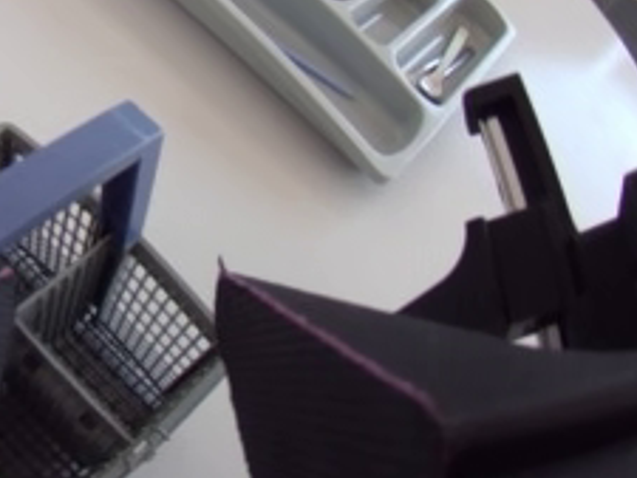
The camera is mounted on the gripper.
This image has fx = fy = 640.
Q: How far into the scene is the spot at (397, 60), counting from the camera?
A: 53.2 centimetres.
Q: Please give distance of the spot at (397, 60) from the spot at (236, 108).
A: 15.4 centimetres.
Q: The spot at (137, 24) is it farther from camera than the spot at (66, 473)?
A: Yes.
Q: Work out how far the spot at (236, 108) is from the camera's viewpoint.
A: 46.9 centimetres.
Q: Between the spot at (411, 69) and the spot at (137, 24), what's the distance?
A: 24.6 centimetres.
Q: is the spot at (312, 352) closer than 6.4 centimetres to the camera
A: No.
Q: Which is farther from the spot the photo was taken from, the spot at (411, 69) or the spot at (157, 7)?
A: The spot at (411, 69).
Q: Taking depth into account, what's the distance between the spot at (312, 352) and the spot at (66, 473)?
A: 28.7 centimetres.
